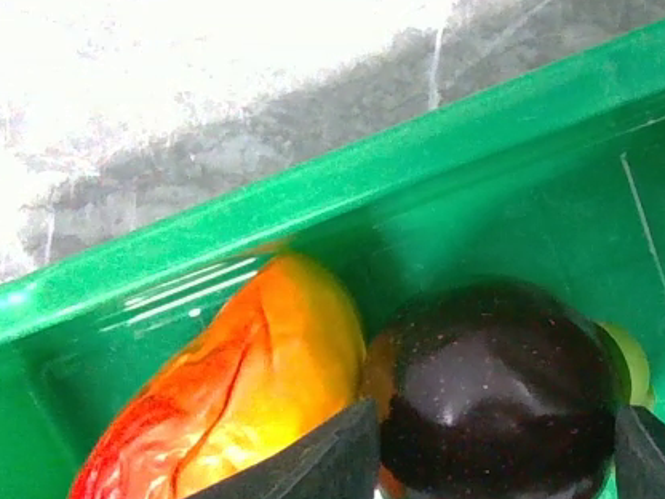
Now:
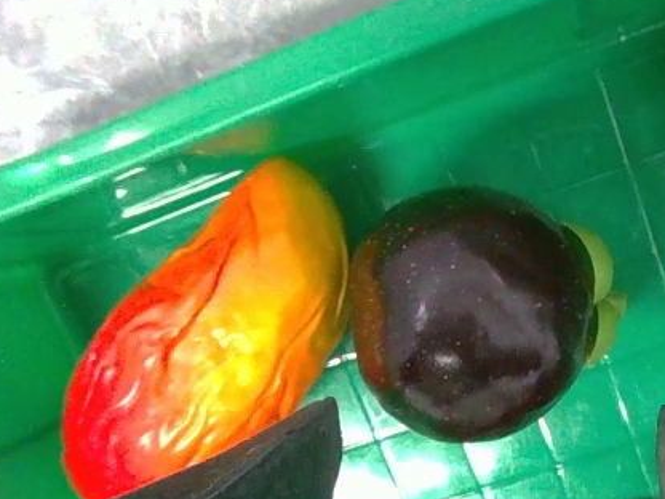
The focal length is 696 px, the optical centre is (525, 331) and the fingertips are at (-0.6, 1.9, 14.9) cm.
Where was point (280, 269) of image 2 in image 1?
[297, 379]
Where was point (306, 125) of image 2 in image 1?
[318, 230]
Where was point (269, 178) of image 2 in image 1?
[282, 280]
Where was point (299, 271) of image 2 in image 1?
[318, 379]
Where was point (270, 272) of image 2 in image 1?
[287, 383]
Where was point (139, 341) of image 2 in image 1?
[145, 462]
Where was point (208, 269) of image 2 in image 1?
[218, 382]
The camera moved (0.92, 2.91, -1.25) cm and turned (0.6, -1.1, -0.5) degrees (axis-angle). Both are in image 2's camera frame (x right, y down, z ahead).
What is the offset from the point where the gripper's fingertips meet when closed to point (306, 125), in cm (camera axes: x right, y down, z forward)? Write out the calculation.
In image 1: (318, 230)
Lens distortion: small
Corrected for the turn = (318, 230) rotated by (-0.6, 1.1, 0.5) degrees = (334, 236)
Shift in y = 236 - 125 = 111 px
Pixels from centre = 236 - 331 = -95 px
Depth = (focal length * move down - pixels from centre * move ahead) / shift = (696 * 2.91 - (-95) * (-1.25)) / 111 = (2025.36 - 118.75) / 111 = 1906.61 / 111 = 17.2 cm
Right of the camera = (x - centre x) * depth / focal length = (306 - 525) * 17.2 / 696 = -5.4 cm
Down from the camera = (y - centre y) * depth / focal length = (125 - 331) * 17.2 / 696 = -5.1 cm
From the fingertips = (right, down, depth) - fingertips = (-5.4, -5.1, 17.2) - (-0.6, 1.9, 14.9) = (-4.8, -7.0, 2.3) cm
Would the fingertips close on that exact spot? no
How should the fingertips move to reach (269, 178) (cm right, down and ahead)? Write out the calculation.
In image 1: (282, 280)
Lens distortion: small
Corrected for the turn = (282, 280) rotated by (-0.6, 1.1, 0.5) degrees = (297, 286)
Shift in y = 286 - 178 = 108 px
Pixels from centre = 286 - 331 = -45 px
Depth = (focal length * move down - pixels from centre * move ahead) / shift = (696 * 2.91 - (-45) * (-1.25)) / 108 = (2025.36 - 56.25) / 108 = 1969.11 / 108 = 18.2 cm
Right of the camera = (x - centre x) * depth / focal length = (269 - 525) * 18.2 / 696 = -6.7 cm
Down from the camera = (y - centre y) * depth / focal length = (178 - 331) * 18.2 / 696 = -4.0 cm
From the fingertips = (right, down, depth) - fingertips = (-6.7, -4.0, 18.2) - (-0.6, 1.9, 14.9) = (-6.1, -5.9, 3.3) cm
Would the fingertips close on that exact spot? no
